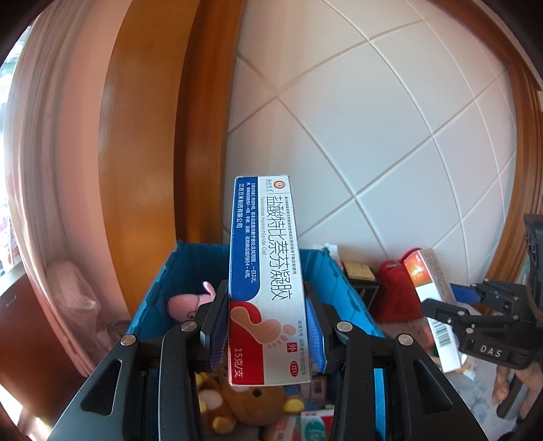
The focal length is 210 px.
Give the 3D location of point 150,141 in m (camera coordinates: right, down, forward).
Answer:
(-0.317, -0.242, 0.461)

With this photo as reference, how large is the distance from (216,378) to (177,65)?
2.339ft

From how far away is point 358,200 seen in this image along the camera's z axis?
0.66 m

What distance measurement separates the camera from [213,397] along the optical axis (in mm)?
244

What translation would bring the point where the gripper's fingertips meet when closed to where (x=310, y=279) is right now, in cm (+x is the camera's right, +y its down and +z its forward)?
(12.3, 10.4, 46.0)

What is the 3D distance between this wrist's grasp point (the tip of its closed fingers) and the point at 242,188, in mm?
68

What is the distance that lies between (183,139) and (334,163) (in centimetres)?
46.3

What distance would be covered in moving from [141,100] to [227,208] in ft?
1.48

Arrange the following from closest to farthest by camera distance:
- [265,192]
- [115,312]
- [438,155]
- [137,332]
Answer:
[265,192] < [137,332] < [438,155] < [115,312]

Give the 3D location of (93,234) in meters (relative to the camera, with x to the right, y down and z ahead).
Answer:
(-0.881, 0.016, 0.783)

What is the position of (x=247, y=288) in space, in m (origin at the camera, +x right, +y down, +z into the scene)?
(-0.010, 0.030, 0.104)

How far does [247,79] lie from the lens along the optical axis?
529 mm

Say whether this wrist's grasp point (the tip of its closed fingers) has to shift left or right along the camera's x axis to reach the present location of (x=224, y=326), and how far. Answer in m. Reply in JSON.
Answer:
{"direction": "left", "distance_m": 0.020}

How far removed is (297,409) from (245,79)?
824 mm

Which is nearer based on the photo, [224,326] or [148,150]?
[224,326]

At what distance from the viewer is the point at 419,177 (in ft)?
2.02

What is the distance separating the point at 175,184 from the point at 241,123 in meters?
0.28

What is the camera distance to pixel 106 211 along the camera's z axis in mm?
543

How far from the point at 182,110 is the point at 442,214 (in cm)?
102.2

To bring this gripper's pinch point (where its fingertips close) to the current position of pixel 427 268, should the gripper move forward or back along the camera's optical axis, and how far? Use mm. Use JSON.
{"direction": "forward", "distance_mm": 27}

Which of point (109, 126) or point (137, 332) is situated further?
point (109, 126)

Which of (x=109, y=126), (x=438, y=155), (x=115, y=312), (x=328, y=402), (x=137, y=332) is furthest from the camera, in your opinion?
(x=115, y=312)

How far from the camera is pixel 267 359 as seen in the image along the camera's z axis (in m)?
0.08

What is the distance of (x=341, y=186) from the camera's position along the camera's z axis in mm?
650

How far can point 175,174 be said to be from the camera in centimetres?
51.2

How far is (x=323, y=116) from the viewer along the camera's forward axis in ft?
1.86

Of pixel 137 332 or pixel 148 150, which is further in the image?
pixel 148 150
